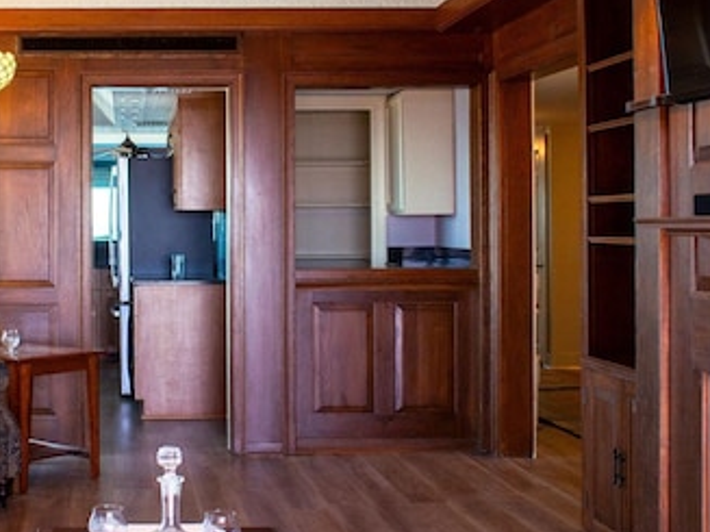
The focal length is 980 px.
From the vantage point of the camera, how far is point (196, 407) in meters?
6.76

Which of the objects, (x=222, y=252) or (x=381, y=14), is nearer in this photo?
(x=381, y=14)

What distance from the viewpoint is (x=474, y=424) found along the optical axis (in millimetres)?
6038

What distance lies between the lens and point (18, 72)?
5.53 m

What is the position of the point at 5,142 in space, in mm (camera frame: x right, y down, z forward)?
(-2040, -725, 5511)

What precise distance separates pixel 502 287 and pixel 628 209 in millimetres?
1626

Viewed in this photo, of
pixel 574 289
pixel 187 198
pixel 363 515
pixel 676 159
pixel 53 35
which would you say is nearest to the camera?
pixel 676 159

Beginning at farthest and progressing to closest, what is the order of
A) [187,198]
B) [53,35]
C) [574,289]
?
[574,289] > [187,198] > [53,35]

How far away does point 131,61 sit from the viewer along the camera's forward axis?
5.62 meters

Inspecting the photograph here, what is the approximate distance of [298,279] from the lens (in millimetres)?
5822

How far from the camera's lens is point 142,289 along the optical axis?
662cm

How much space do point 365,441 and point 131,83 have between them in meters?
2.54

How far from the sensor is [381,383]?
5.95 m

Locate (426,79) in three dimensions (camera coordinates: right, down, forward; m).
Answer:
(0.42, -1.12, 5.94)

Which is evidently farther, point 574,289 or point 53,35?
point 574,289

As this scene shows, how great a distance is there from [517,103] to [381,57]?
842 millimetres

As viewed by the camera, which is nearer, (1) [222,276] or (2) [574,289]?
(1) [222,276]

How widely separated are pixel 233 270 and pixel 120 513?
3.43m

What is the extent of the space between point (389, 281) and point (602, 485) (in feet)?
7.09

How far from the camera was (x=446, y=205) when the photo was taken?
7.28m

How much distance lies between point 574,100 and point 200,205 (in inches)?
138

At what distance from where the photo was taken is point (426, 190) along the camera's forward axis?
285 inches

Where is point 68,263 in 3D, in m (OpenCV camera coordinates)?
(-1.67, -0.01, 5.57)
